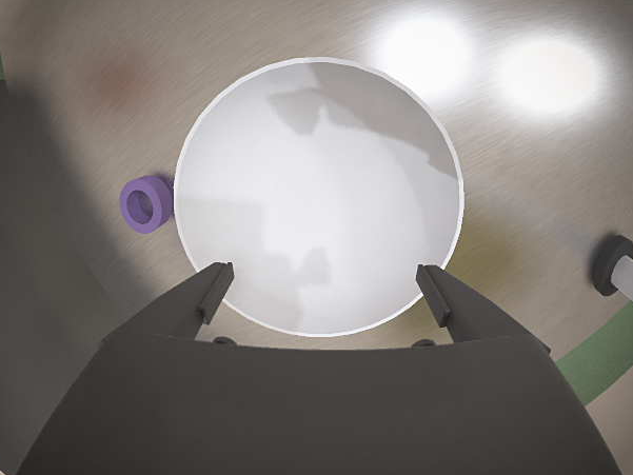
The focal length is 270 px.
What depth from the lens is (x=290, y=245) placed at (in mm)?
228

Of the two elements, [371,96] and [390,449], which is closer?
[390,449]

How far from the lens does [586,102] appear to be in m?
0.160

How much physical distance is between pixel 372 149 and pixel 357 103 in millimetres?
39

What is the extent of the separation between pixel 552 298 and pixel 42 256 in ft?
2.704

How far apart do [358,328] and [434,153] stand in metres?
0.129

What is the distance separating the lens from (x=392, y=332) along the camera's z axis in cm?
27.0

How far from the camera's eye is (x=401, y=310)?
0.587ft

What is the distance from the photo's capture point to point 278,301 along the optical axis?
0.208 meters

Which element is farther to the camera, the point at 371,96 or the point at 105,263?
the point at 105,263

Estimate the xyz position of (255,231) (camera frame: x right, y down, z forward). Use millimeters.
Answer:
(-49, -5, 218)

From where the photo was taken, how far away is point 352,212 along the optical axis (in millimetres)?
218

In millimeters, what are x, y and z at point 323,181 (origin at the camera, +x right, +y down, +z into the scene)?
(6, -43, 210)

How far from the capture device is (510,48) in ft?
0.511

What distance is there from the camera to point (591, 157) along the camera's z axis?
181 millimetres

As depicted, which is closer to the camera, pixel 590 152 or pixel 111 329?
pixel 590 152

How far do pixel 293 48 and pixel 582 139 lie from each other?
29.8 cm
